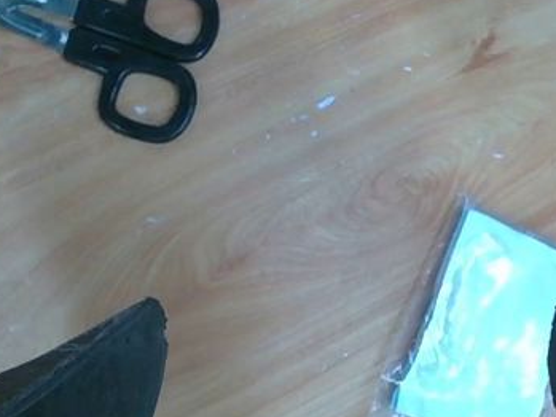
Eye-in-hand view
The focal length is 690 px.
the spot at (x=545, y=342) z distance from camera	28.0 centimeters
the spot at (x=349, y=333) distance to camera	27.2 centimeters
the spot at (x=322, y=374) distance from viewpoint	26.9 centimeters
